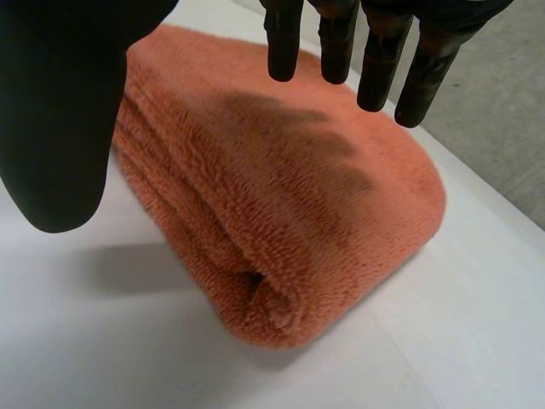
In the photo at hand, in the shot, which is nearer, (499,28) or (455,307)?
(455,307)

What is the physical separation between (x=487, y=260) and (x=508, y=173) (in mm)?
369

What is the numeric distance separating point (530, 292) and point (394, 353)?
228 millimetres

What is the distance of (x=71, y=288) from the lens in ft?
0.411

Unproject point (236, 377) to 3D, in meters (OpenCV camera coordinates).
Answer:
(-0.012, 0.065, 0.123)

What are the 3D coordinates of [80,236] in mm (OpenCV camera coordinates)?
(-80, 15, 142)

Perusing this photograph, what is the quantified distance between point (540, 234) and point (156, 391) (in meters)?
0.608

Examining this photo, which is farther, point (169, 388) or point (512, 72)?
point (512, 72)

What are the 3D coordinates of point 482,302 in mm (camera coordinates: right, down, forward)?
(160, 76, 250)

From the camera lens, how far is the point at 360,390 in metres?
0.144

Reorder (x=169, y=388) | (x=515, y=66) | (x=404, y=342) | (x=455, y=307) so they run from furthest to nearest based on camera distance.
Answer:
1. (x=515, y=66)
2. (x=455, y=307)
3. (x=404, y=342)
4. (x=169, y=388)

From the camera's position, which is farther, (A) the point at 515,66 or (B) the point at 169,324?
(A) the point at 515,66

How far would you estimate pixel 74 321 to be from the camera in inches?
4.63

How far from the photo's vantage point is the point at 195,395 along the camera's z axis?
113 millimetres

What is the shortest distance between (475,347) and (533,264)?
0.246 m

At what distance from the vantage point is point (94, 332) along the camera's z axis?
118 mm

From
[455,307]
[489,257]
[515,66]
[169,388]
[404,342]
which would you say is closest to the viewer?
[169,388]

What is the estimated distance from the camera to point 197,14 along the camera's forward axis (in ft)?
1.653

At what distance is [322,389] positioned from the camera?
0.447ft

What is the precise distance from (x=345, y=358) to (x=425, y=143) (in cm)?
52.5

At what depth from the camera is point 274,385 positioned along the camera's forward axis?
128 millimetres

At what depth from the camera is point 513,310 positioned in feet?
0.869

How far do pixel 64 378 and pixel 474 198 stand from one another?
513mm
